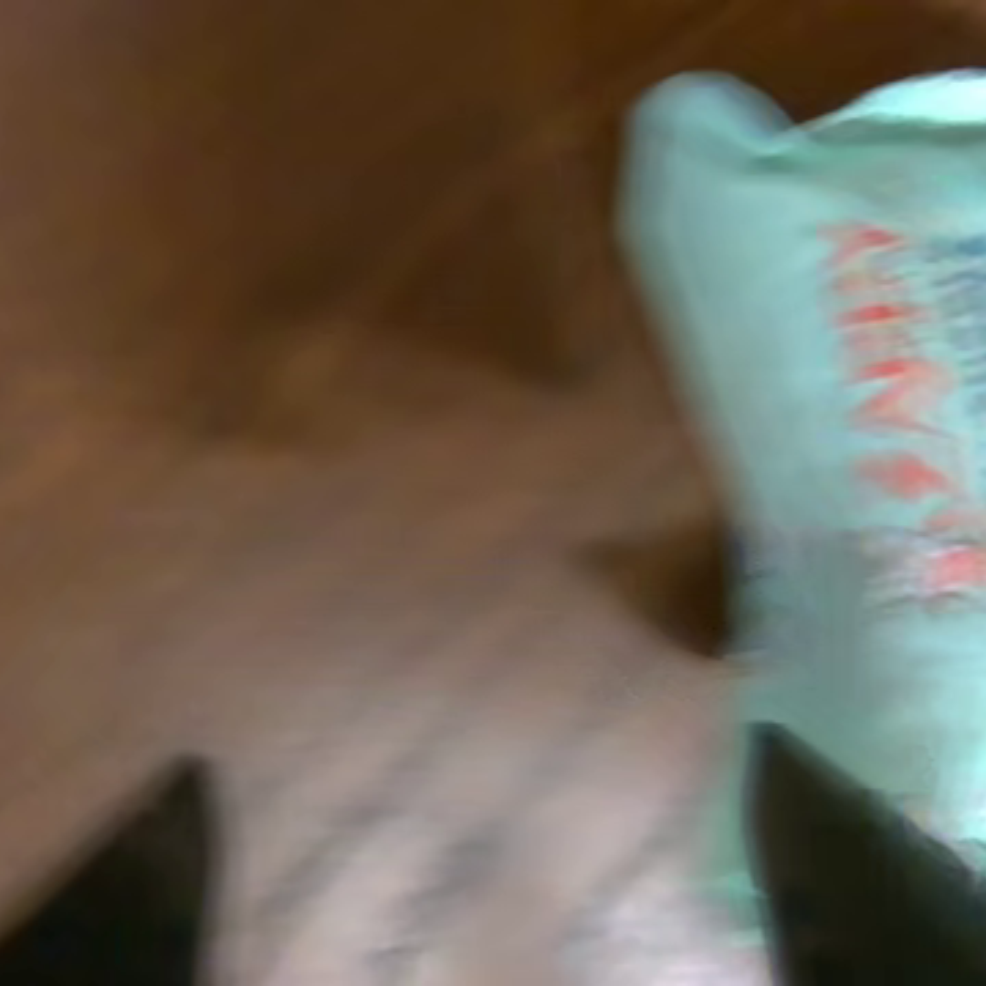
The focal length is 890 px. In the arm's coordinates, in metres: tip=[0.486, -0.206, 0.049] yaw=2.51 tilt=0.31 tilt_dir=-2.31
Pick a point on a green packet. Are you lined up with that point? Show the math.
Green packet: pixel (899, 256)
Going straight down, the gripper lands at: (447, 656)
Error right in the image ≈ 0.052 m
Error up in the image ≈ 0.061 m
Image right, in the arm's axes = (cos(yaw), sin(yaw)) = (cos(2.51), sin(2.51)) = (-0.807, 0.590)
Image up, in the arm's axes = (-sin(yaw), cos(yaw)) = (-0.590, -0.807)
Move = error right × image right + error up × image up = 0.052 × (-0.807, 0.590) + 0.061 × (-0.590, -0.807) = (-0.078, -0.019) m
Target = tip + move = (0.486, -0.206) + (-0.078, -0.019) = (0.408, -0.225) m
Distance to move = √((-0.078)² + (-0.019)²) = 0.080 m
Lined up (within 0.02 m)? 0.080 ≥ 0.02, so no
